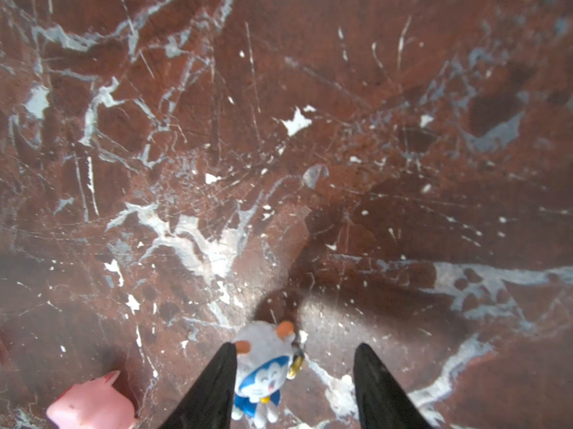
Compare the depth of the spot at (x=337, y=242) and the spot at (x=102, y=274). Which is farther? That would be the spot at (x=102, y=274).
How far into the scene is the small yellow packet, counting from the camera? The camera can't see the small yellow packet from here.
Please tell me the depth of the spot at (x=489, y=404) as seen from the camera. 10.5 centimetres from the camera.
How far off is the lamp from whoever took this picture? I can't find the lamp in this picture.
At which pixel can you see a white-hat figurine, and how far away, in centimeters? (x=264, y=367), 10.3 centimetres
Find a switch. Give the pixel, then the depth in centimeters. I can't find the switch in this picture.
